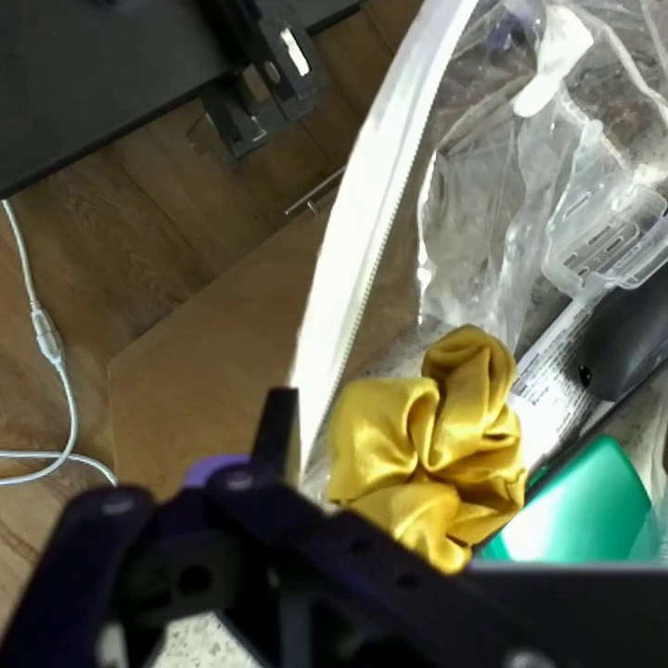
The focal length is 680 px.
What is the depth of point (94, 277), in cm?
103.5
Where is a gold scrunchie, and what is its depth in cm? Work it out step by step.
Pixel: (425, 432)
Opposite edges: (353, 381), (523, 489)
Size in pixels = sqrt((523 - 353)^2 + (489 - 381)^2) = 201 px
True size ≈ 6.5 cm
Depth = focal length * true size / size in pixels = 680 * 6.5 / 201 = 22.0 cm
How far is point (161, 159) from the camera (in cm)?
104.9
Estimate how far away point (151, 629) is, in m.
0.110
